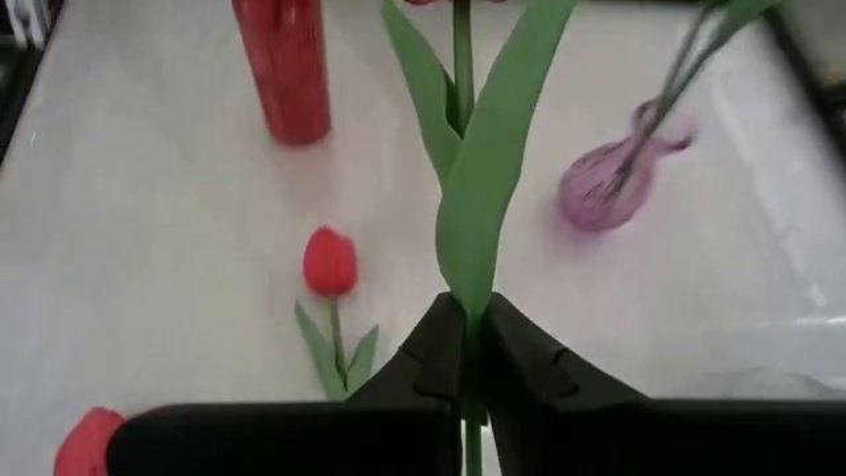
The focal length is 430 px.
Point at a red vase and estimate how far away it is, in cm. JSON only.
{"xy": [280, 24], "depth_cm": 25.2}
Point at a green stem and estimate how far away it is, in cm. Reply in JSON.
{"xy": [333, 299], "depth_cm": 29.6}
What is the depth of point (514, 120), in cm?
10.3
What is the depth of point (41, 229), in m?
0.29
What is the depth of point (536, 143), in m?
0.38
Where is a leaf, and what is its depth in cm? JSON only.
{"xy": [427, 79], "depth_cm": 13.7}
